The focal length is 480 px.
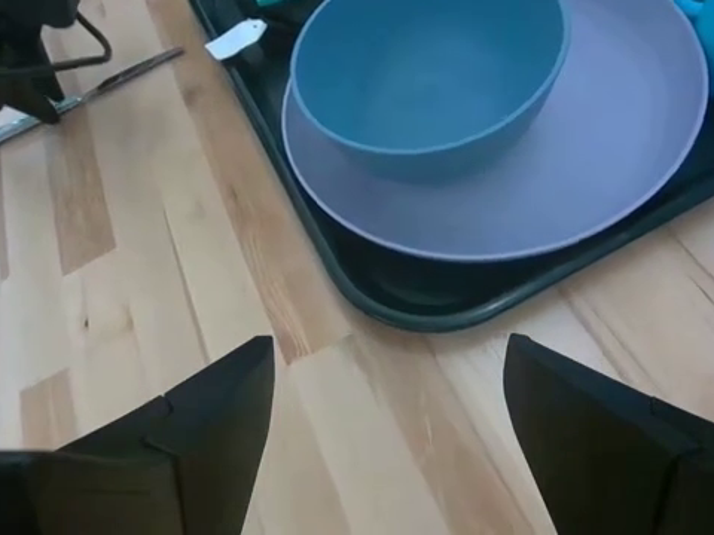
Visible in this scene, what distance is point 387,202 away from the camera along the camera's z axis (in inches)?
11.83

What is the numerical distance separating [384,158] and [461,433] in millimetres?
145

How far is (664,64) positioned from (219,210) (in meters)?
0.299

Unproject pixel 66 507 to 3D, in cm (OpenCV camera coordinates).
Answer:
(-2.4, 1.9, 3.8)

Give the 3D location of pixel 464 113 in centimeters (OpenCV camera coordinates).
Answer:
(6.9, -9.9, 31.4)

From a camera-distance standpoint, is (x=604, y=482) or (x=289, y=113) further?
(x=289, y=113)

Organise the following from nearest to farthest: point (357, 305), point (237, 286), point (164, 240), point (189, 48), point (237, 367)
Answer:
point (237, 367), point (357, 305), point (237, 286), point (164, 240), point (189, 48)

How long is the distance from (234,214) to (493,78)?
0.637 feet

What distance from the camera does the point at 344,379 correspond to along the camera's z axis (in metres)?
0.273

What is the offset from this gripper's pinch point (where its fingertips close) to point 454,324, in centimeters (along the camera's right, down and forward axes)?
(4.4, 1.1, 14.8)

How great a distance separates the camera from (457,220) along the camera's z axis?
0.288 metres

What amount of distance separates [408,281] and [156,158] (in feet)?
0.770

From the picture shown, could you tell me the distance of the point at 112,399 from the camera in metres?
0.297

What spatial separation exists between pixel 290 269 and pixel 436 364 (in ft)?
0.362

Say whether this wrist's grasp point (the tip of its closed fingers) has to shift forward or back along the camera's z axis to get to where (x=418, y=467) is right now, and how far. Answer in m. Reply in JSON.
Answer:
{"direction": "forward", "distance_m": 0.135}

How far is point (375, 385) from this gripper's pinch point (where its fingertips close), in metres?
0.165

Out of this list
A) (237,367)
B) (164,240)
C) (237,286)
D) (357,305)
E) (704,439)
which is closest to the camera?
(704,439)

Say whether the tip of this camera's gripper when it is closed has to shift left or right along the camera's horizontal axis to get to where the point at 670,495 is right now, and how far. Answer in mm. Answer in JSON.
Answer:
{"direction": "right", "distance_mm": 31}

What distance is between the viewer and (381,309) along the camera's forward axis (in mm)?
268

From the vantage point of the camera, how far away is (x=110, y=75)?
446 mm

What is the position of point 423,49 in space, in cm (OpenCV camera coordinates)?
(4.4, -14.6, 32.6)

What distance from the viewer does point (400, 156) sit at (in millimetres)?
237

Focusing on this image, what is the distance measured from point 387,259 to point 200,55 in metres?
0.280

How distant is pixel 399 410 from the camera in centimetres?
25.9

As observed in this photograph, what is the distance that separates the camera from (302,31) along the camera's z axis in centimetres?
28.5

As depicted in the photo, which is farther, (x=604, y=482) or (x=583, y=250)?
(x=583, y=250)
